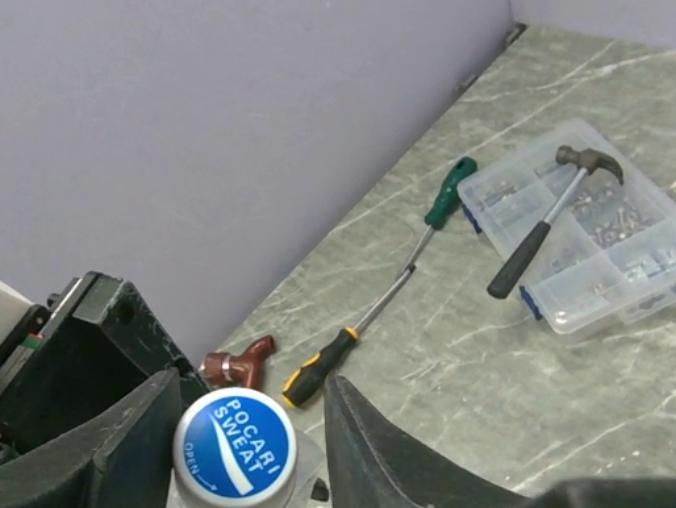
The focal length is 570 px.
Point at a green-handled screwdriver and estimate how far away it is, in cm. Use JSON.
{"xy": [445, 204], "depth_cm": 61.6}
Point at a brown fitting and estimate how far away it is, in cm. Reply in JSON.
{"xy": [228, 369], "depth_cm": 64.5}
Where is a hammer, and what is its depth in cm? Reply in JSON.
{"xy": [588, 158], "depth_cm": 51.0}
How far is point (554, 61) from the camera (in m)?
0.666
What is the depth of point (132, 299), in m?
0.199
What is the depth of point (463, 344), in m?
0.545
